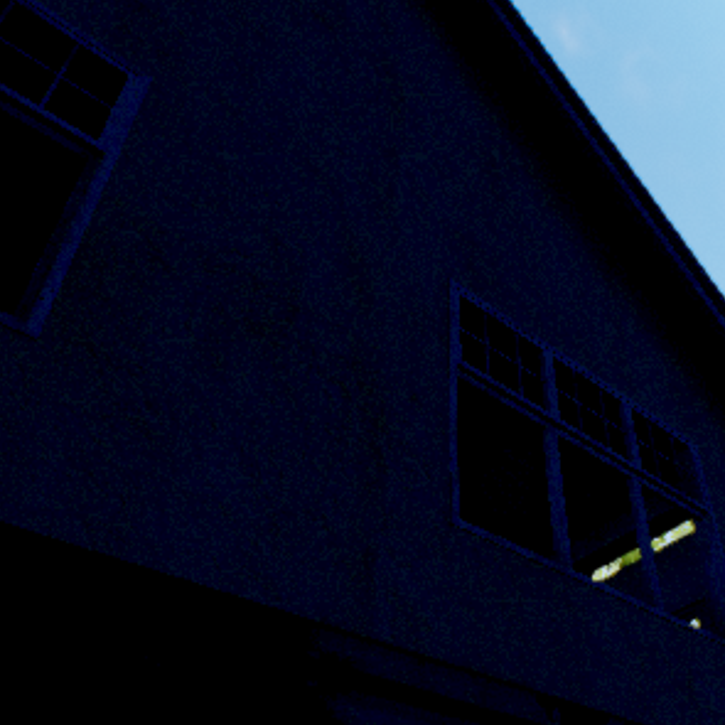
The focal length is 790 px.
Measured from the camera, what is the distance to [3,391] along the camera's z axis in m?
3.21

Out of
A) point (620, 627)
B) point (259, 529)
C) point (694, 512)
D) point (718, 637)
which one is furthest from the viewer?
point (694, 512)

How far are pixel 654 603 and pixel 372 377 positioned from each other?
98.5 inches

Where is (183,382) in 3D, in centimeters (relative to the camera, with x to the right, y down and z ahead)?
(-76, 12, 372)

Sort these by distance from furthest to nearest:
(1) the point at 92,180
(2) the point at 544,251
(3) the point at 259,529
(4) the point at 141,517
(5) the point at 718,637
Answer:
(2) the point at 544,251
(5) the point at 718,637
(1) the point at 92,180
(3) the point at 259,529
(4) the point at 141,517

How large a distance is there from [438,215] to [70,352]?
331 cm

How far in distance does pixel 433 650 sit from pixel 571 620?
44.3 inches

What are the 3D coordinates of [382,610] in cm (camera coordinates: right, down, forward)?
(10, 116, 357)

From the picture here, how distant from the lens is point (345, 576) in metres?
3.57

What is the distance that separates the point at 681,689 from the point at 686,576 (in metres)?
4.37

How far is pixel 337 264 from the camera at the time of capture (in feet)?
16.2

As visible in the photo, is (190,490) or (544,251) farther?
(544,251)

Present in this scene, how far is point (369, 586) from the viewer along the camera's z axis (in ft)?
11.9

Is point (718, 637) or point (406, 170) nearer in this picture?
point (718, 637)

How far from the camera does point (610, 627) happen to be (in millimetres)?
4468

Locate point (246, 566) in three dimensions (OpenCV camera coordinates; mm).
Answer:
(-462, 863, 3322)

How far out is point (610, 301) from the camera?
23.8 feet

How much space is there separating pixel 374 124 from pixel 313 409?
2.96 m

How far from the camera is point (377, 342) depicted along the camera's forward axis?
4730 millimetres

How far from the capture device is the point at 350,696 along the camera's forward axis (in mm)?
3208

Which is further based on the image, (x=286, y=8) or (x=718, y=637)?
(x=286, y=8)

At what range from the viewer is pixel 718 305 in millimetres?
7438

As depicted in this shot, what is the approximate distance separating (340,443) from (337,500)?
34cm
